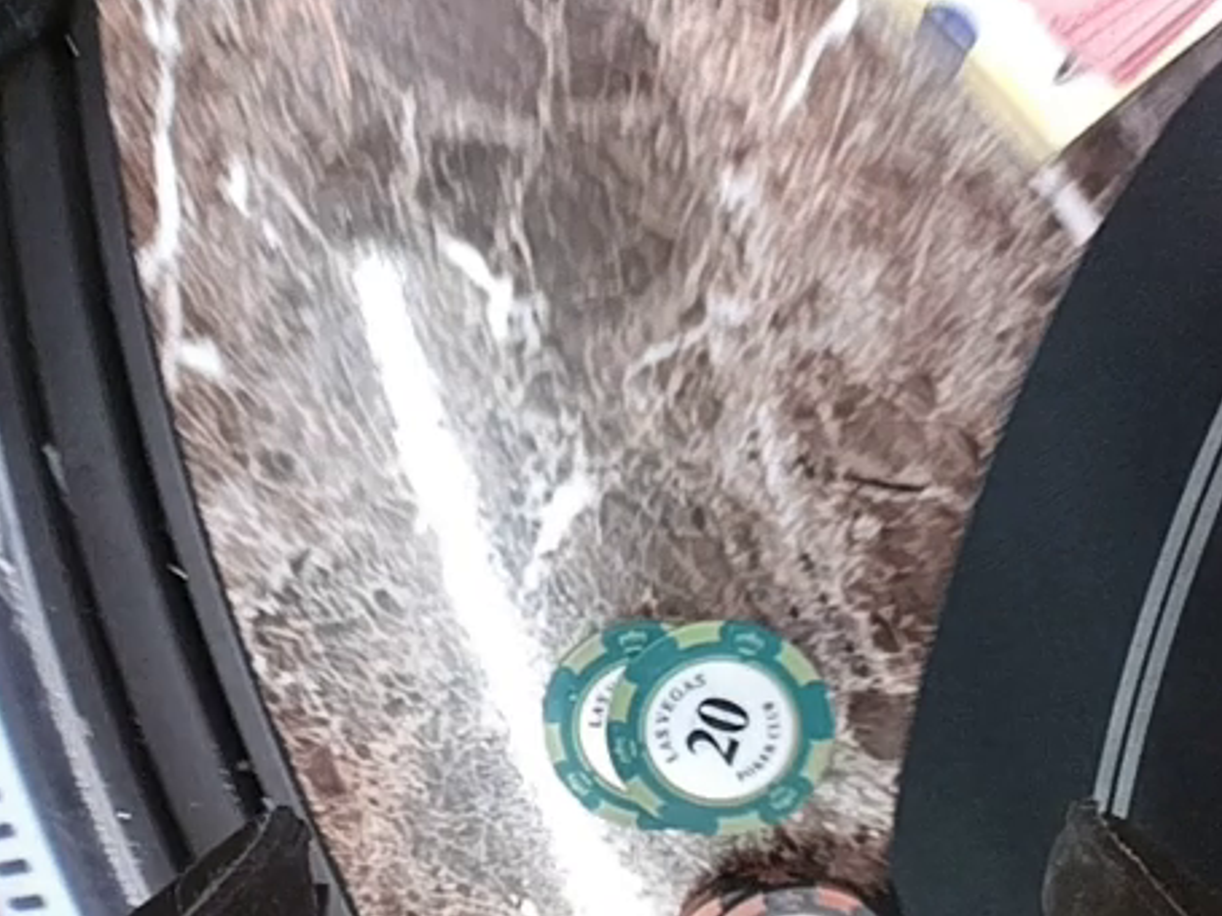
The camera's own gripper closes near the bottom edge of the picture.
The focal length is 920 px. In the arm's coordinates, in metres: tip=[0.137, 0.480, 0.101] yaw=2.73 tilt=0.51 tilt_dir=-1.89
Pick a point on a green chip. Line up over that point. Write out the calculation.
Green chip: pixel (721, 713)
Spot straight below the gripper: (704, 735)
Error right in the picture ~ 0.003 m
Error up in the picture ~ 0.005 m
Picture right, in the arm's axes = (cos(yaw), sin(yaw)) = (cos(2.73), sin(2.73)) = (-0.916, 0.400)
Picture up, in the arm's axes = (-sin(yaw), cos(yaw)) = (-0.400, -0.916)
Move = error right * picture right + error up * picture up = 0.003 * (-0.916, 0.400) + 0.005 * (-0.400, -0.916) = (-0.005, -0.003) m
New position = tip + move = (0.137, 0.480) + (-0.005, -0.003) = (0.132, 0.477) m
Distance to move = sqrt((-0.005)**2 + (-0.003)**2) = 0.006 m
Lined up before moving (within 0.02 m)? 0.006 < 0.02, so yes
